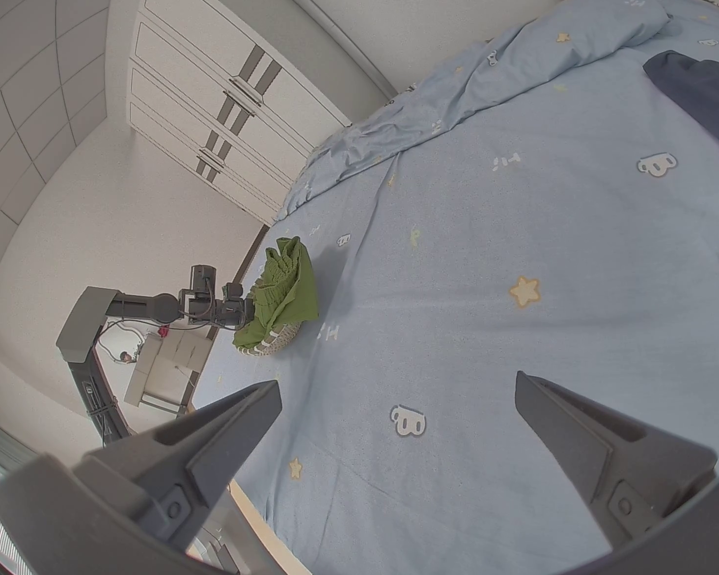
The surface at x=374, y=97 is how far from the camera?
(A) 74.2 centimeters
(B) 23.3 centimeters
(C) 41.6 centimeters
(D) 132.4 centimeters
D
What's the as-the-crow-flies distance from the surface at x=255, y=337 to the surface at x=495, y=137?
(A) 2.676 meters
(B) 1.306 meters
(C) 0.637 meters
C
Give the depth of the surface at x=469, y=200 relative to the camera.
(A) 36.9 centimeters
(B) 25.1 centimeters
A
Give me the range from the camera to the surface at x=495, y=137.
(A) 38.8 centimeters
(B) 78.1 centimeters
A
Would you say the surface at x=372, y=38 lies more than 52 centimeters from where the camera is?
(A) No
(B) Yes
B
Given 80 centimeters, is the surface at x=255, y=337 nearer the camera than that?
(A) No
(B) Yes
B
